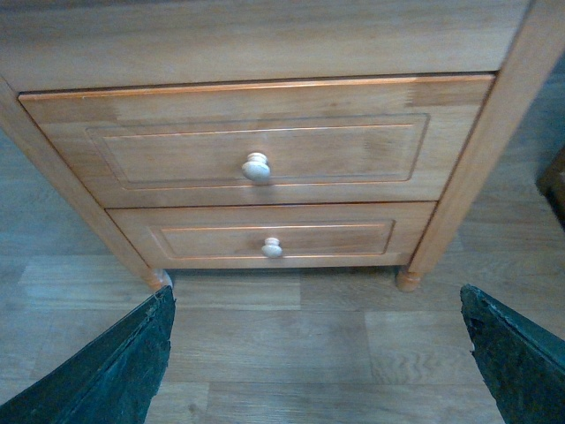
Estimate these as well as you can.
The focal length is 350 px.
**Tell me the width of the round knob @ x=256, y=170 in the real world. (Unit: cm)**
approx. 2.3 centimetres

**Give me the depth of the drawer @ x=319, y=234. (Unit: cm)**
approx. 42.6 centimetres

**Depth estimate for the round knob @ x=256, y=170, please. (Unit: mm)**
approx. 310 millimetres

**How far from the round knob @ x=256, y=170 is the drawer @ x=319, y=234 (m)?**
approx. 0.148 metres

